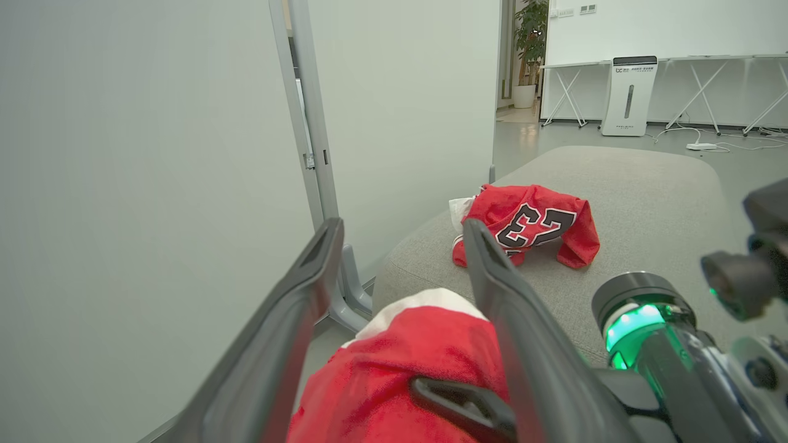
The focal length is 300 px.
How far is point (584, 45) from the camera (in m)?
2.808
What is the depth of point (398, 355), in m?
0.108
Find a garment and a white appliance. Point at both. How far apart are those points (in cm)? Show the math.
Garment: pixel (529, 214), depth ≈ 43.1 cm
White appliance: pixel (633, 69), depth ≈ 235.1 cm
Offset in the image plane ≈ 207.4 cm
Depth offset = 235.1 − 43.1 = 192.0 cm
Distance = √(offset in the image plane² + depth offset²) = √(207.4² + 192.0²) = 282.6 cm
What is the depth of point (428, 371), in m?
0.102
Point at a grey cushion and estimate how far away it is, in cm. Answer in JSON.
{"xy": [652, 191], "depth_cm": 64.1}
